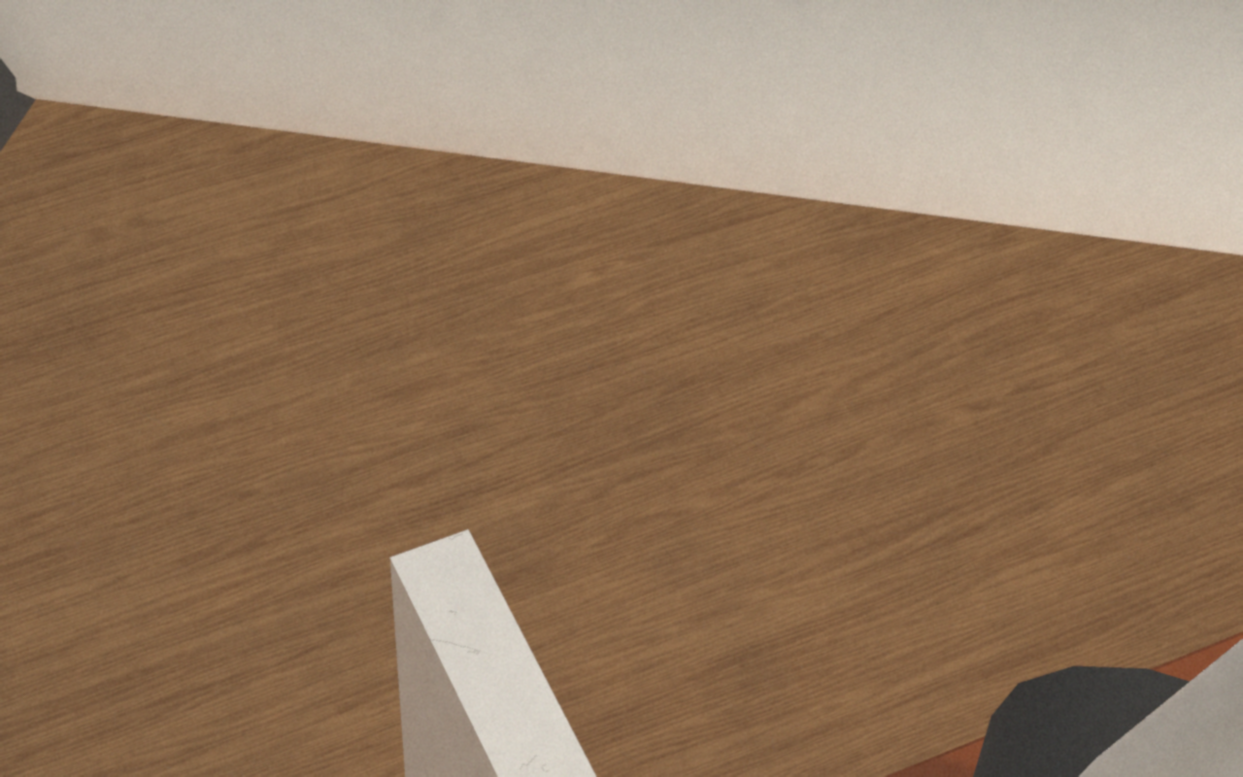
I'd like the distance from the camera to the spot at pixel (796, 362). Round it. -> 184 cm.
Let me know the depth of the spot at pixel (97, 580). Round it. -> 171 cm.
The spot at pixel (98, 143) is further than the spot at pixel (663, 55) by how much? Round it. -> 149 cm.
Please tell me the depth of the spot at pixel (1187, 61) as seen from the camera. Round it. -> 42 cm.
Judging by depth only, is the spot at pixel (1163, 380) nearer to the viewer than the spot at pixel (1058, 737)? -> No.
How far are the spot at pixel (663, 55) and the spot at pixel (796, 362) from each other? Round it. -> 139 cm.
